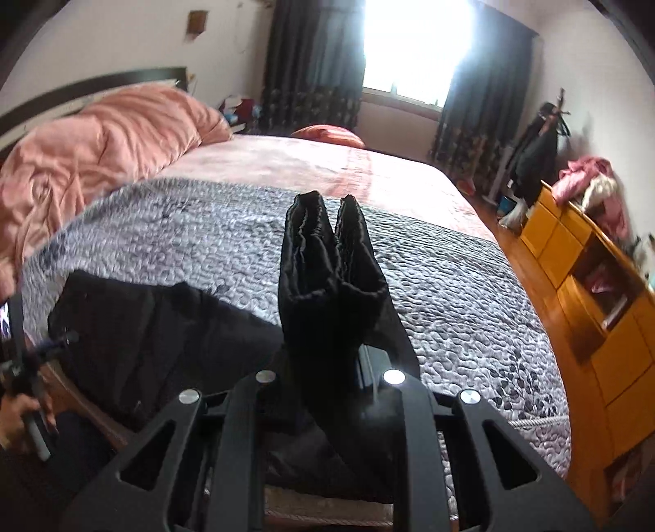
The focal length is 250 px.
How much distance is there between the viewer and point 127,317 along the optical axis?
307 mm

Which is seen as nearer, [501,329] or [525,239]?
[501,329]

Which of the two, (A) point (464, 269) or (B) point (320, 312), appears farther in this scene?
(A) point (464, 269)

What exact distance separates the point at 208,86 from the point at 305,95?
1301mm

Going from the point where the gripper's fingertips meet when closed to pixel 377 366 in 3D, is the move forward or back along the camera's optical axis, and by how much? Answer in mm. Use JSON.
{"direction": "back", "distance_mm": 44}

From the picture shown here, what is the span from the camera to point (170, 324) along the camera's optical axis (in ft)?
1.082

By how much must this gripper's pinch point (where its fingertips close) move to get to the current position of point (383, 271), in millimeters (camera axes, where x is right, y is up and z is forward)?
(120, 31, 418)

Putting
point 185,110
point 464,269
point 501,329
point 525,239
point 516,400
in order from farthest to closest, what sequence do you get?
1. point 525,239
2. point 185,110
3. point 464,269
4. point 501,329
5. point 516,400

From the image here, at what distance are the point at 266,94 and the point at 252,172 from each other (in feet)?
8.517

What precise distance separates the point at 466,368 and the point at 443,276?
0.252m

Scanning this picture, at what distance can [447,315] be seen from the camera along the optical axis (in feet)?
1.529

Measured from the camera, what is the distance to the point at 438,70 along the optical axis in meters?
2.252

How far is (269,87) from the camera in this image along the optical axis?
2577 millimetres

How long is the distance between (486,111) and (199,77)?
10.938 feet

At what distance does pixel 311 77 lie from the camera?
246.7cm

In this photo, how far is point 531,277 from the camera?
1523 millimetres

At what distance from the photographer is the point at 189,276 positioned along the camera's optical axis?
44.7 cm

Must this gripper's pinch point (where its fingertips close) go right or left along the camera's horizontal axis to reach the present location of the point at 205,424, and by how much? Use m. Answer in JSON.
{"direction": "left", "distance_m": 0.038}

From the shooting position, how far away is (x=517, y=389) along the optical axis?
33.4 cm

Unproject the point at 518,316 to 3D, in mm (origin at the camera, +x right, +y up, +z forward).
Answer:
(475, -119, 492)

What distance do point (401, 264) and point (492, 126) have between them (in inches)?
130.56

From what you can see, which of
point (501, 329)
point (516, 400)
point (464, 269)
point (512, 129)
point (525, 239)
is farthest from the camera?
point (512, 129)

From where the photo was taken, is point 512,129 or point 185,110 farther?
point 512,129

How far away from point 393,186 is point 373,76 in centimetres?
257.1

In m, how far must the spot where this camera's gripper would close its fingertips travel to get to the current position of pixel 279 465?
0.237

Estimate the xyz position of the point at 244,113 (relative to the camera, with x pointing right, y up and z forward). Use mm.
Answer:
(-854, 1563, 2093)

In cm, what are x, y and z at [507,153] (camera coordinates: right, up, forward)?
(241.8, 155.2, 249.1)
